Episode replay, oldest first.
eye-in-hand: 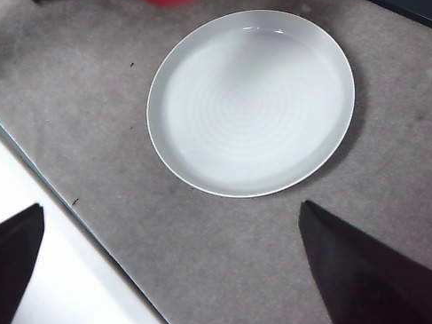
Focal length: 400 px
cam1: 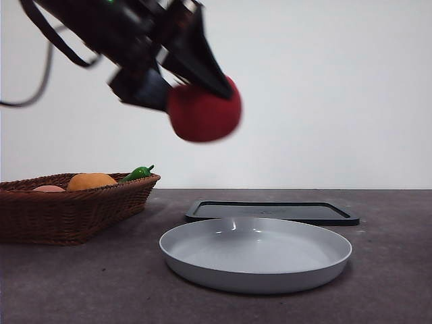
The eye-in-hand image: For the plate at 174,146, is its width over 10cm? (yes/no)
yes
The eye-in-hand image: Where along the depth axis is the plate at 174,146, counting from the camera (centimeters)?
37.9cm
